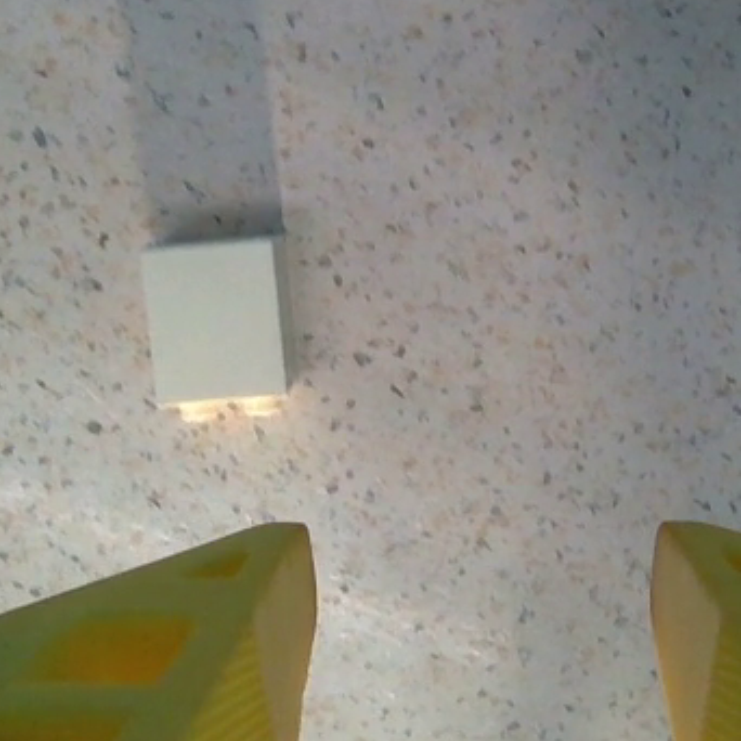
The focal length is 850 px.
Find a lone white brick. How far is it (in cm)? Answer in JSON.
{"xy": [219, 323], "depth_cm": 20.0}
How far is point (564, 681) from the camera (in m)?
0.225
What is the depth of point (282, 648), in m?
0.079
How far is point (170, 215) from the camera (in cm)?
21.3
